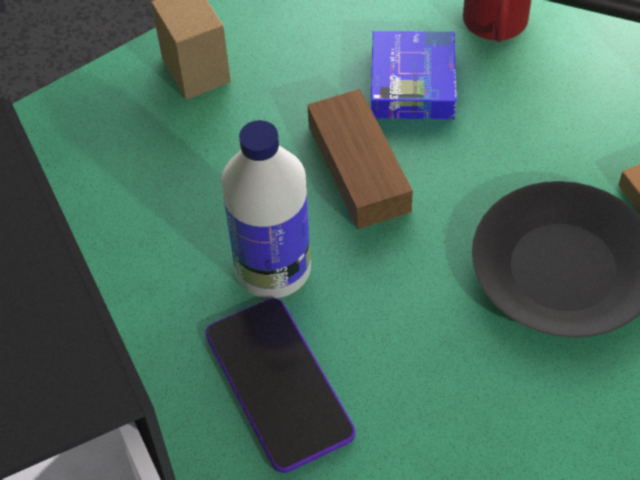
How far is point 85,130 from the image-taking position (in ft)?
3.941

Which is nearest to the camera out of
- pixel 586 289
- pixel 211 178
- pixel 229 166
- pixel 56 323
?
pixel 56 323

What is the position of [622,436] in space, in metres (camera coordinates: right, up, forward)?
(0.243, -0.158, 1.005)

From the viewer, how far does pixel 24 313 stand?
0.624 metres

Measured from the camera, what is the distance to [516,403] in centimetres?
102.4

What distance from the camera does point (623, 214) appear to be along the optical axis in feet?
3.629

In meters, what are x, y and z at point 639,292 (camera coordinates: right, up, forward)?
(0.271, -0.045, 1.062)

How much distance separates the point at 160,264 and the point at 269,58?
26.1cm

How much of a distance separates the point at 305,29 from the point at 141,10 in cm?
128.5

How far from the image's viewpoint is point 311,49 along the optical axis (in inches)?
49.31

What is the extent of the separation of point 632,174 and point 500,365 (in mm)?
224

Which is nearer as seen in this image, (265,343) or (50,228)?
(50,228)

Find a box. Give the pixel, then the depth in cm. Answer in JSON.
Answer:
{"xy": [192, 44], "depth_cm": 116.5}

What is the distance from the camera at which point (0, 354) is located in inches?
24.05

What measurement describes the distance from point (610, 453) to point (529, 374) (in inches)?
3.63

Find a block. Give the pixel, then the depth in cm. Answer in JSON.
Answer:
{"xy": [359, 159], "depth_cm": 113.0}

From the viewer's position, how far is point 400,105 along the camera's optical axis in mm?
1181

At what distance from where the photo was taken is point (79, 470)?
664mm

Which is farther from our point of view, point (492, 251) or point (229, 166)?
point (492, 251)
